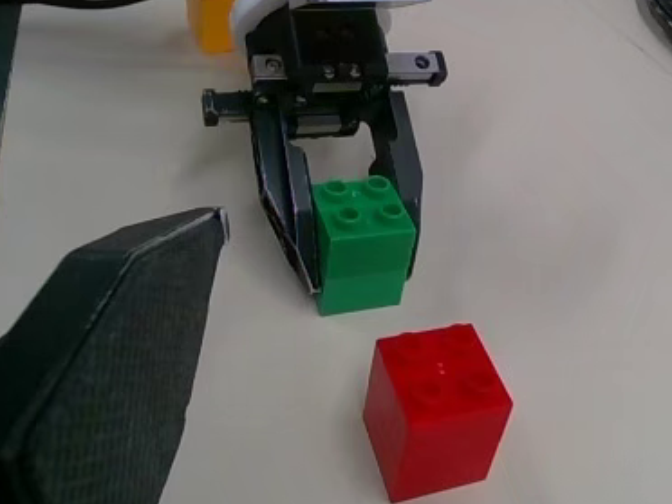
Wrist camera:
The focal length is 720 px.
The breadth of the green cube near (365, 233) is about 3.3 cm.
